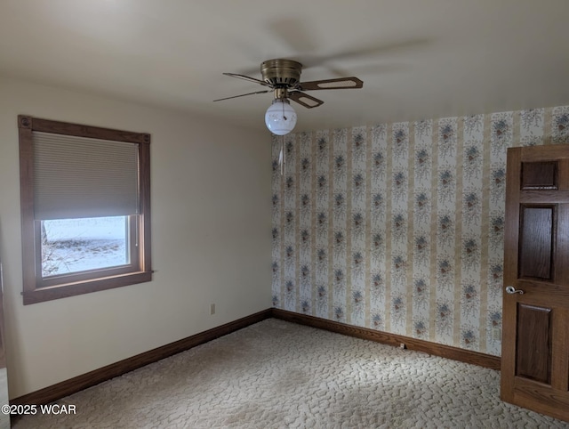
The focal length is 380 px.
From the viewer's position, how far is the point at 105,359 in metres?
3.28

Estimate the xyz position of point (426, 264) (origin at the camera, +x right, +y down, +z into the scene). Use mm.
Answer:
(1467, 520, 3947)

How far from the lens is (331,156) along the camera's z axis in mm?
4539

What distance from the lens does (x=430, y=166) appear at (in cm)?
389

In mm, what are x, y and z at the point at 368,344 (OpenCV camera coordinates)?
(919, 1425, 4176)

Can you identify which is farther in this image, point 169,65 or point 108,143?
point 108,143

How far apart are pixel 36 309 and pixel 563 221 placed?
156 inches

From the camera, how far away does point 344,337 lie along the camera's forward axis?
14.3 ft

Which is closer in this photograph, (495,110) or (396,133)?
(495,110)

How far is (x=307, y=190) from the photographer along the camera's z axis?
15.6ft

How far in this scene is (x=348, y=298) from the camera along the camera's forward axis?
448cm

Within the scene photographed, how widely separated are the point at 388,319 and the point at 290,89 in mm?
2914

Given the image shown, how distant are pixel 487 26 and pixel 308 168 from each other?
3.06 meters

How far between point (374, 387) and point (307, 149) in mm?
2753

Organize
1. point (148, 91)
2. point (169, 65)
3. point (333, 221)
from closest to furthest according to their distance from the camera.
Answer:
point (169, 65)
point (148, 91)
point (333, 221)

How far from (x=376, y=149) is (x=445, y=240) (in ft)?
3.97

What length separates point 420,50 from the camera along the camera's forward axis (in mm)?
2055

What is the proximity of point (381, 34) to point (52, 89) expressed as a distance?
8.10 ft

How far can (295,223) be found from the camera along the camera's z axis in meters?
4.88

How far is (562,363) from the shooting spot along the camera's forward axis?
9.21 ft

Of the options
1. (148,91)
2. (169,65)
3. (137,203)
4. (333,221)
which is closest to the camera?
(169,65)

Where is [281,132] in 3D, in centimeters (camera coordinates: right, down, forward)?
(-2, -47, 218)

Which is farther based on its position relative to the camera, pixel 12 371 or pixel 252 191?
pixel 252 191
